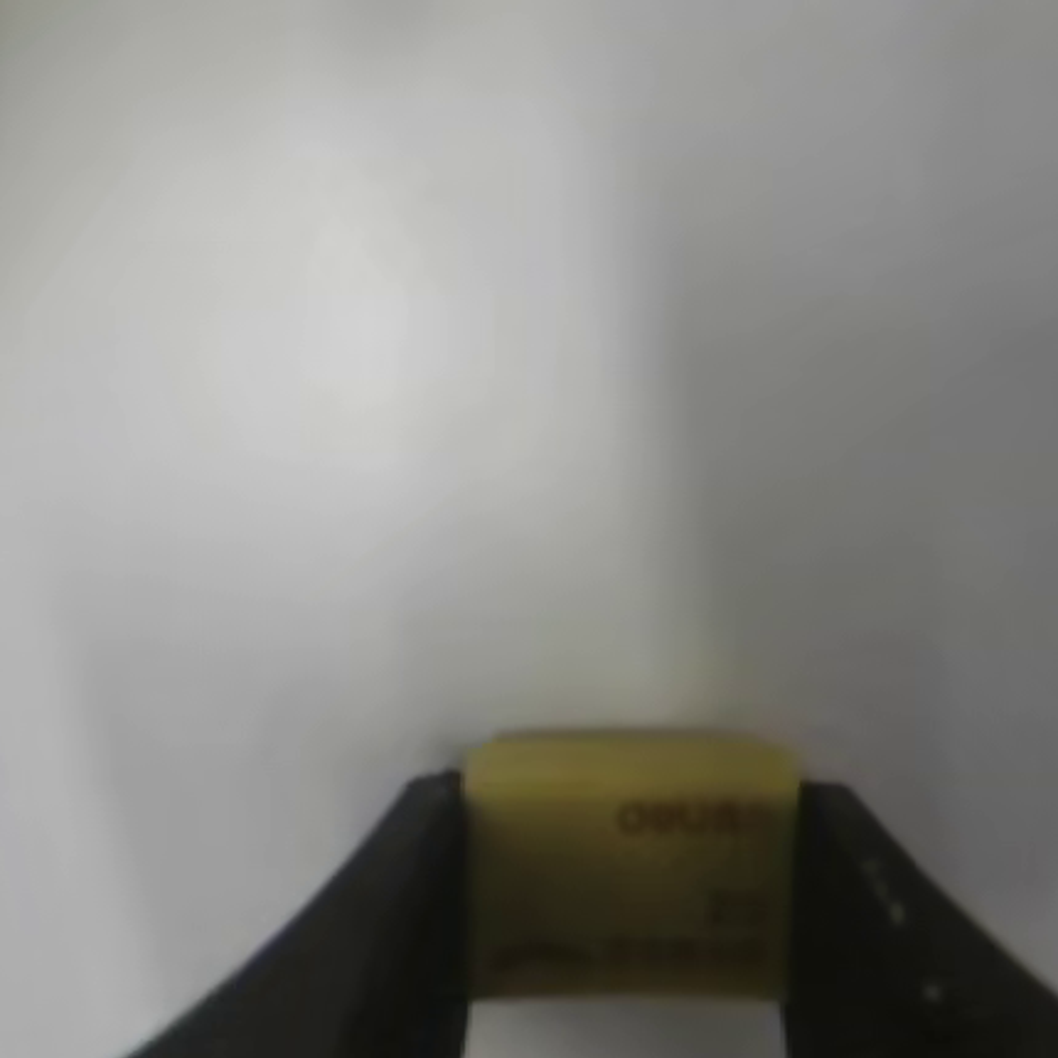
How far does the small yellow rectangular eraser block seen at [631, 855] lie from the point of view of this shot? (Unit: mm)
around 109 mm

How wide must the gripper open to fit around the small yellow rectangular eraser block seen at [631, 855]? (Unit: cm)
around 2.9 cm

